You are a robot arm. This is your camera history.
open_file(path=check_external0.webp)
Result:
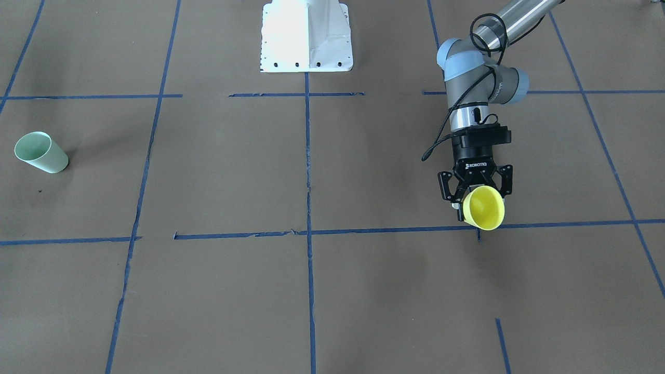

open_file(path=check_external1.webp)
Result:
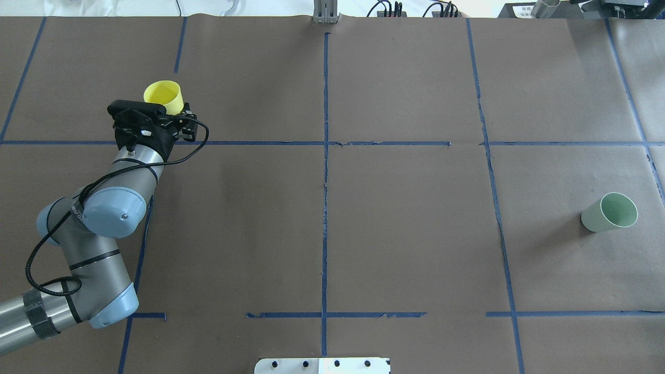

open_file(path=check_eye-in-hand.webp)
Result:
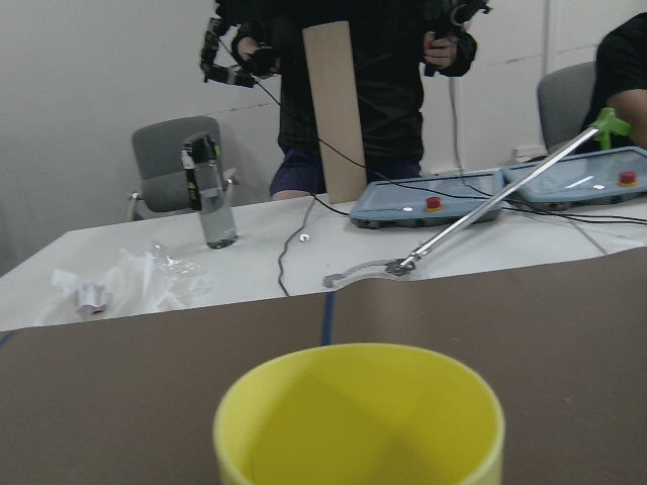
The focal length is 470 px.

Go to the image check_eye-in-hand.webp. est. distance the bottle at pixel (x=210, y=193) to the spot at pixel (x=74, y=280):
11.1 inches
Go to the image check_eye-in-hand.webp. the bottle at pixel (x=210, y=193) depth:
33.2 inches
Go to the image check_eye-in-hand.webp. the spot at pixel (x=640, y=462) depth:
11.5 inches
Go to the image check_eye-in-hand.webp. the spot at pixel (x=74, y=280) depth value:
32.5 inches
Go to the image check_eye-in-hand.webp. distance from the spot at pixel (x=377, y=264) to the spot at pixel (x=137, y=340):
13.9 inches
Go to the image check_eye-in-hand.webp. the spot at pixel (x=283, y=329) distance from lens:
19.8 inches
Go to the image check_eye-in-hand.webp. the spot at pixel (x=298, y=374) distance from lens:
6.0 inches
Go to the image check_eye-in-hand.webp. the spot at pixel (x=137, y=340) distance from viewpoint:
21.5 inches
